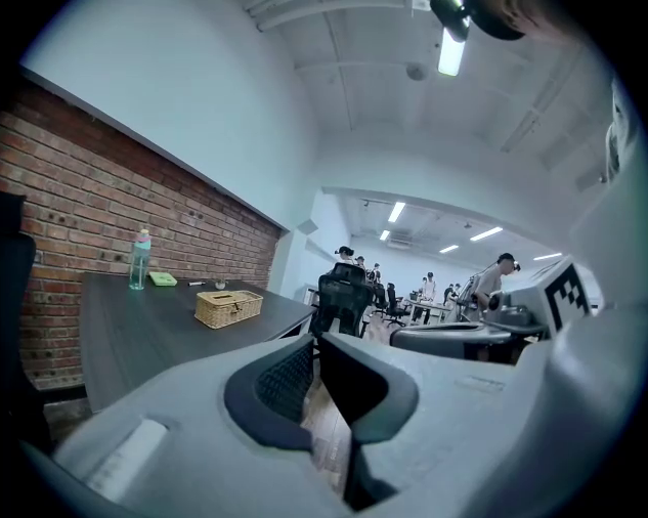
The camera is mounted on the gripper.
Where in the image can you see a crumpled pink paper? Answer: not found
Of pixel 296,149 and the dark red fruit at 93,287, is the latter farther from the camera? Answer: no dark red fruit in view
Is the distance from the camera to pixel 402,233 greater than the distance to pixel 383,195? Answer: yes
